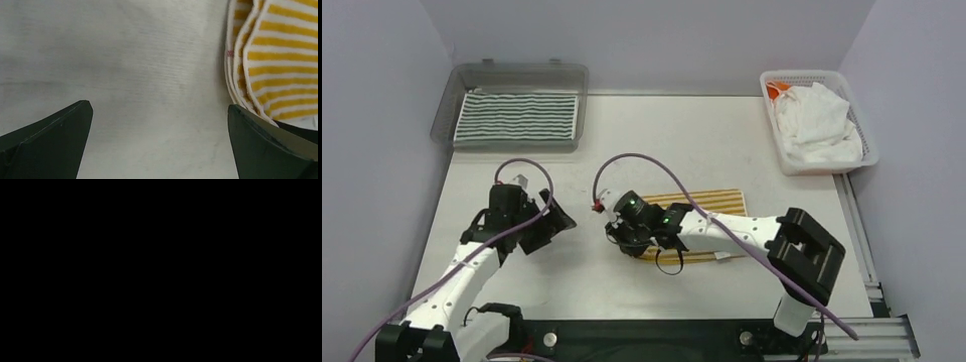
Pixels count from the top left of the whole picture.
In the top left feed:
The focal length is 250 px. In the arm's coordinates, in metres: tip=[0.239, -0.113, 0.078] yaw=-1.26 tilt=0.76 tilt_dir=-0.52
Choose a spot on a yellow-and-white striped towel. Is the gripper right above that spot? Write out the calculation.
Yellow-and-white striped towel: pixel (297, 50)
Spot straight below the gripper: (113, 73)
Error right in the image: about 0.229 m
Error up in the image: about -0.014 m, ignoring height (the point only appears above the landing spot because of the viewpoint)
Image right, in the arm's axes = (cos(yaw), sin(yaw)) = (cos(-1.26), sin(-1.26)) = (0.306, -0.952)
Image up, in the arm's axes = (-sin(yaw), cos(yaw)) = (0.952, 0.306)
Move = error right * image right + error up * image up = 0.229 * (0.306, -0.952) + (-0.014) * (0.952, 0.306) = (0.057, -0.222) m
Target = tip + move = (0.239, -0.113) + (0.057, -0.222) = (0.296, -0.335) m
Distance to move = sqrt(0.057^2 + (-0.222)^2) = 0.229 m
Lined up (within 0.02 m)? 0.229 >= 0.02, so no
